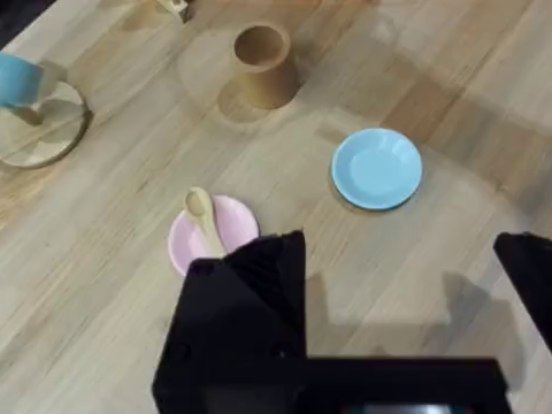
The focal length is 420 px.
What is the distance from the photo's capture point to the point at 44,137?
43.6 cm

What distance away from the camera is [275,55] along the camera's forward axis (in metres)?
0.400

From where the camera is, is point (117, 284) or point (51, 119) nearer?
point (117, 284)

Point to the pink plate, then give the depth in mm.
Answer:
(235,215), 375 mm

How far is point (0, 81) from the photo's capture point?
339 mm

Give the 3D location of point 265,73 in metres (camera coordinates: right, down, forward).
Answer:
(-0.009, -0.117, 0.368)

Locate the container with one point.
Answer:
(265, 62)

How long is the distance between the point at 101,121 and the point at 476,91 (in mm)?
374

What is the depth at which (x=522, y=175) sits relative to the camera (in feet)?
1.163

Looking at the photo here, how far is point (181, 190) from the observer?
0.401 meters

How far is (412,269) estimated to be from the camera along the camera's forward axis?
0.341 metres

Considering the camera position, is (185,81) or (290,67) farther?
(185,81)

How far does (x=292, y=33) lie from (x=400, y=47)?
0.114m

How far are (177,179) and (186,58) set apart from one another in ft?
0.468

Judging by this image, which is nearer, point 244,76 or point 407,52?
point 244,76

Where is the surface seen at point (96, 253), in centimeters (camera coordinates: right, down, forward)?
(-16.2, 4.2, 39.2)

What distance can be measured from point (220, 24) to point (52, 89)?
0.620 feet

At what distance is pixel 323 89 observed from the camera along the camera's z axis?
1.368ft

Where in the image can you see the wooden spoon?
(202, 216)

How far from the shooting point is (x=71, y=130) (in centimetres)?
43.4
